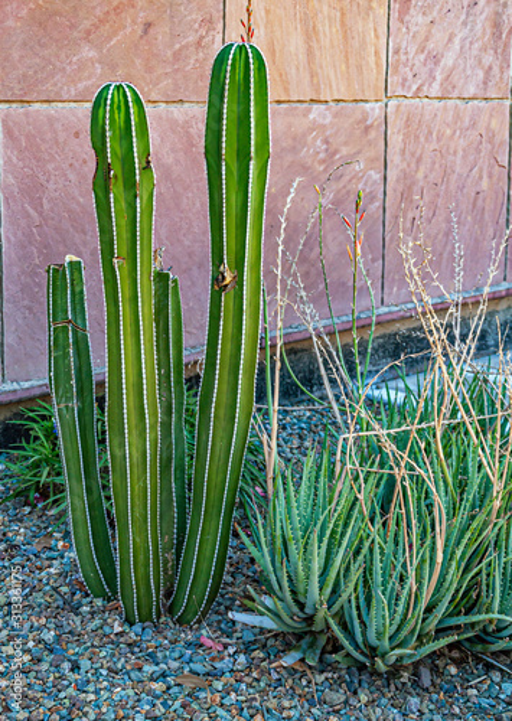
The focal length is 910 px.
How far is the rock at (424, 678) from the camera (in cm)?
239.3
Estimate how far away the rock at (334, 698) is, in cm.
228.3
